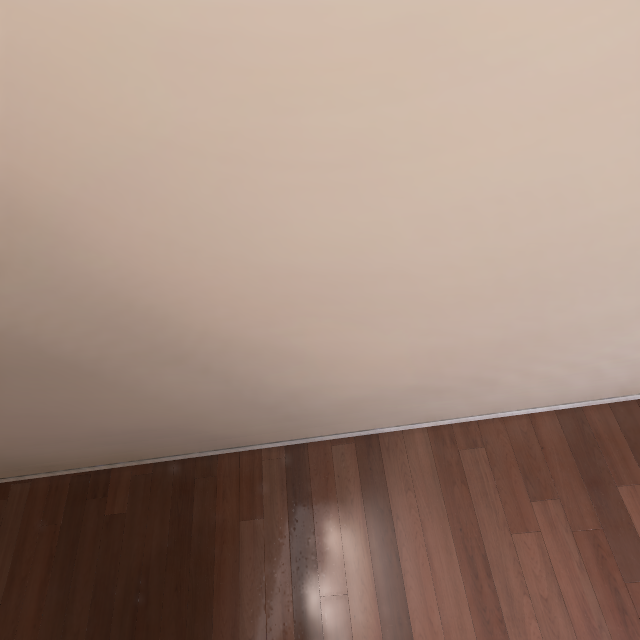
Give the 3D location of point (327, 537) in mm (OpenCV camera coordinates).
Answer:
(40, 1156, 1818)

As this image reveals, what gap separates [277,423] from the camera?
4.917 ft

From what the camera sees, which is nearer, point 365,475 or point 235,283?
point 235,283

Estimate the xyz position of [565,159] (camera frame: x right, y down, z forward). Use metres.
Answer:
(0.262, -0.172, 0.366)

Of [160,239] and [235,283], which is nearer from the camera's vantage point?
[160,239]

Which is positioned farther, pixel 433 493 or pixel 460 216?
pixel 433 493

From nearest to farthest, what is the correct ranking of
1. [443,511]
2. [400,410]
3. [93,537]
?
[400,410], [443,511], [93,537]

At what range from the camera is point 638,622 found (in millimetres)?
1494

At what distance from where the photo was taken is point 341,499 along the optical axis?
1885 millimetres

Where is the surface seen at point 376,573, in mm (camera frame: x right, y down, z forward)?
(284, 1273, 1717)

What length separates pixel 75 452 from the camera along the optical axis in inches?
63.79

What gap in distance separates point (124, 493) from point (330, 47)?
253.0cm

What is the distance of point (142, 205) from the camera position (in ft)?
1.187

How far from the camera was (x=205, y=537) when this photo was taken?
6.272 ft

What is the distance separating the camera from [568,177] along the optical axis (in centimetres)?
38.9

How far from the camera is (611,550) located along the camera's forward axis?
1611 mm

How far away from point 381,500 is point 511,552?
0.647 m

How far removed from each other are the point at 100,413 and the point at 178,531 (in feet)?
4.192

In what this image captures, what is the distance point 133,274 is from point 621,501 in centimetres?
232.8

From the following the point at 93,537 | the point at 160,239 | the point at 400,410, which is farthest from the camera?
the point at 93,537

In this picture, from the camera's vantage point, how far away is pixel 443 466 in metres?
1.874

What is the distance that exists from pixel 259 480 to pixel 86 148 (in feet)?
6.624

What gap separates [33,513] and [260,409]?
200.4 cm
